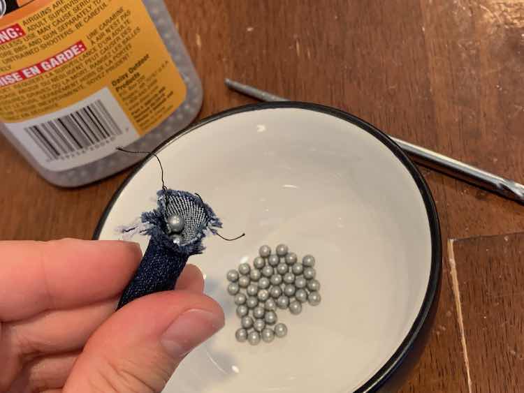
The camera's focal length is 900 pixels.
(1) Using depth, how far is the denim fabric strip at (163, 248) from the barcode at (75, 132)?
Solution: 93 mm
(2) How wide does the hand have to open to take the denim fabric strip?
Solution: 16 mm
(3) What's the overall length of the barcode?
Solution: 29 mm
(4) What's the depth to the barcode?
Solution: 312 mm
